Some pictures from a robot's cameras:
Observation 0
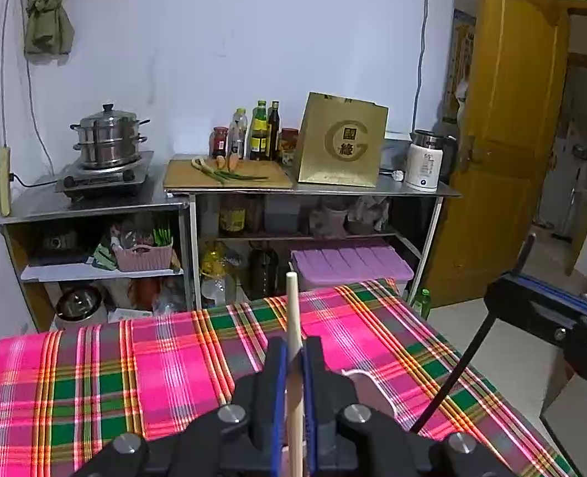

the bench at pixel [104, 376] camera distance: 41cm
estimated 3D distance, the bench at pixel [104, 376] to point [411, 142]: 133cm
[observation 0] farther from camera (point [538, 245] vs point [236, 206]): point [538, 245]
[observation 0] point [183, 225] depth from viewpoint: 112cm
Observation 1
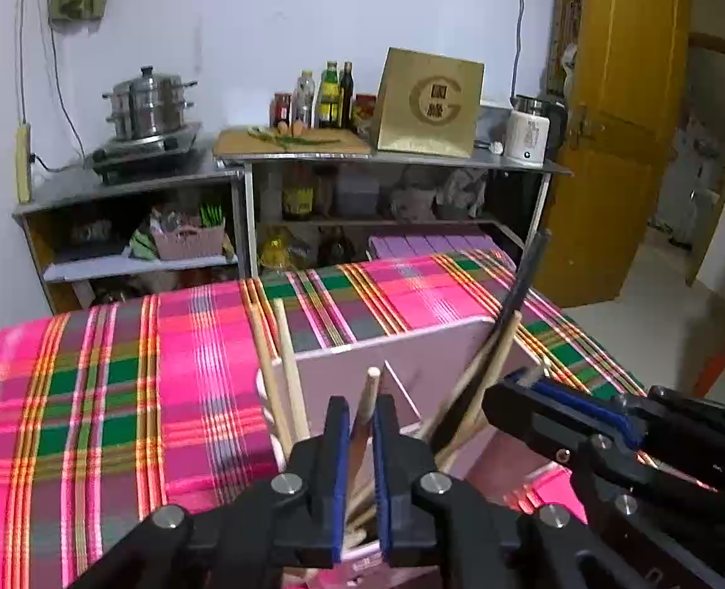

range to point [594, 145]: 126cm
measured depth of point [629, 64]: 109cm
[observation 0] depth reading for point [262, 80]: 140cm
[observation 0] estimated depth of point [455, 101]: 159cm
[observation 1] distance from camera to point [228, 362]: 37cm
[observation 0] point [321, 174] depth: 121cm
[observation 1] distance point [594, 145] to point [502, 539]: 164cm
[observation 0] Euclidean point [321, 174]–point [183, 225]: 52cm
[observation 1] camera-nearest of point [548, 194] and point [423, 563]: point [423, 563]
